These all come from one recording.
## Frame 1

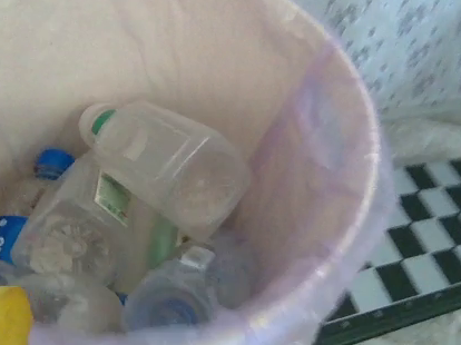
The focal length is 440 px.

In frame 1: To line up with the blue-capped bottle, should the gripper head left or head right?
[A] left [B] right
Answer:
A
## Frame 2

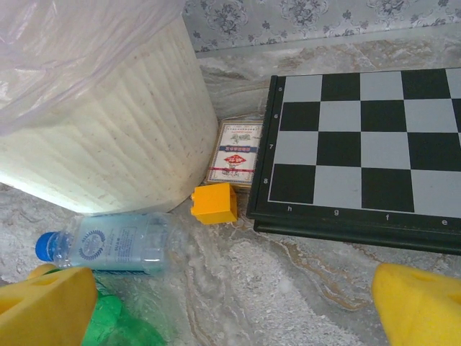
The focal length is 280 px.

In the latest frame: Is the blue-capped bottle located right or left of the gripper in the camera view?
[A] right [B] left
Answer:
B
